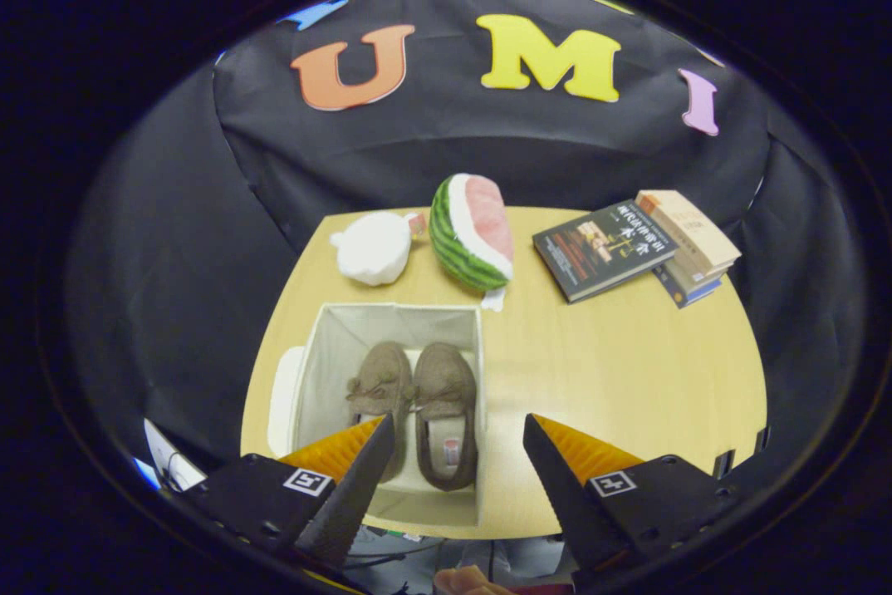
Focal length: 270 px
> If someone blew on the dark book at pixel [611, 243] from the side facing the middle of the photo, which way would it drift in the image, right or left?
right
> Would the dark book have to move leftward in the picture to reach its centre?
yes
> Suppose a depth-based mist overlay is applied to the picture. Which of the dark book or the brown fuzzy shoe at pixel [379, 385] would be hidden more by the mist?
the dark book
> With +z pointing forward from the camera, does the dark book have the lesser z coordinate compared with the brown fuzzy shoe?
no
